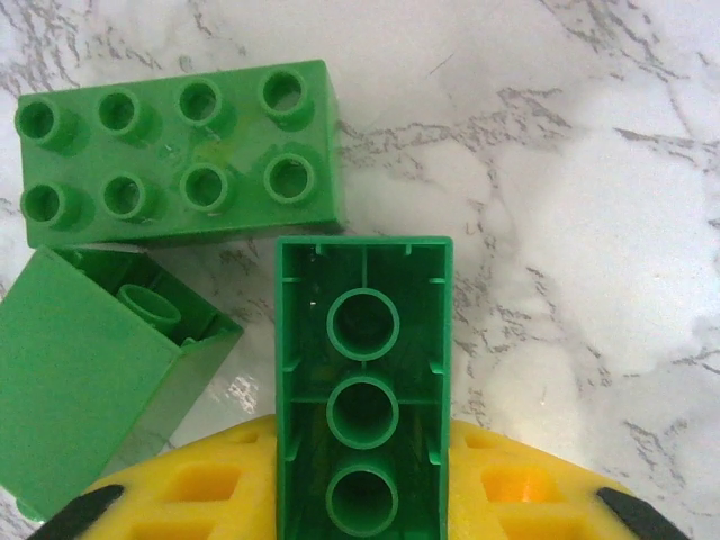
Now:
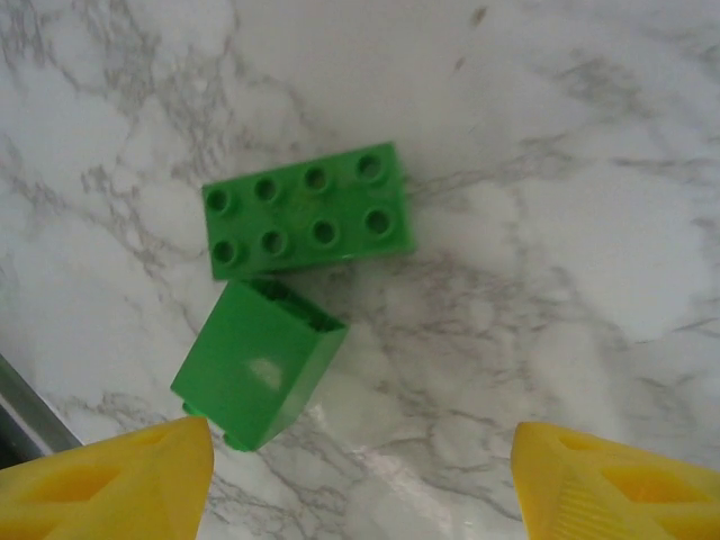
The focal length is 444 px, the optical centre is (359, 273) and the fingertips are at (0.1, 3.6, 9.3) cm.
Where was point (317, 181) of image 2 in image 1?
[202, 108]
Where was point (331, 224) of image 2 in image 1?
[217, 175]
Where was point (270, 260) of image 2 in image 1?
[117, 223]
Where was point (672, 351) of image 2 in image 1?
[664, 389]
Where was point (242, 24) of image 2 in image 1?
out of view
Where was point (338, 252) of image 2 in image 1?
[224, 219]
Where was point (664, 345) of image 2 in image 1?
[656, 382]
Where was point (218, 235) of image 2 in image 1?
[37, 176]
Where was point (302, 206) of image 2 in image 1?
[174, 143]
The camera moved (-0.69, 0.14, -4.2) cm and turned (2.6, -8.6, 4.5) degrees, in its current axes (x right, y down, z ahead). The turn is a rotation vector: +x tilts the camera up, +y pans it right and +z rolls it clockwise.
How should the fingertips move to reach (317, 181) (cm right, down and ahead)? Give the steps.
Same point in image 1: (202, 108)
Lens distortion: small
Corrected for the turn = (202, 108) rotated by (-2.6, 8.6, -4.5) degrees = (265, 146)
Shift in x = 265 − 317 = -52 px
Pixels from centre = 265 − 359 = -94 px
Depth = (focal length × move right − pixels from centre × move ahead) / shift = (444 × (-0.69) − (-94) × (-4.2)) / (-52) = (-306.36 − 394.8) / (-52) = -701.16 / (-52) = 13.5 cm
Right of the camera = (x − centre x) × depth / focal length = (317 − 359) × 13.5 / 444 = -1.3 cm
Down from the camera = (y − centre y) × depth / focal length = (181 − 273) × 13.5 / 444 = -2.8 cm
Offset = (right, down, depth) − fingertips = (-1.3, -2.8, 13.5) − (0.1, 3.6, 9.3) = (-1.4, -6.4, 4.2) cm
Between the fingers? no
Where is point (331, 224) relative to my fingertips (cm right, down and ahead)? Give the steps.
Same point in image 1: (217, 175)
Lens distortion: small
Corrected for the turn = (217, 175) rotated by (-2.6, 8.6, -4.5) degrees = (282, 207)
Shift in x = 282 − 331 = -49 px
Pixels from centre = 282 − 359 = -77 px
Depth = (focal length × move right − pixels from centre × move ahead) / shift = (444 × (-0.69) − (-77) × (-4.2)) / (-49) = (-306.36 − 323.4) / (-49) = -629.76 / (-49) = 12.9 cm
Right of the camera = (x − centre x) × depth / focal length = (331 − 359) × 12.9 / 444 = -0.8 cm
Down from the camera = (y − centre y) × depth / focal length = (224 − 273) × 12.9 / 444 = -1.4 cm
Offset = (right, down, depth) − fingertips = (-0.8, -1.4, 12.9) − (0.1, 3.6, 9.3) = (-0.9, -5.0, 3.6) cm
Between the fingers? no
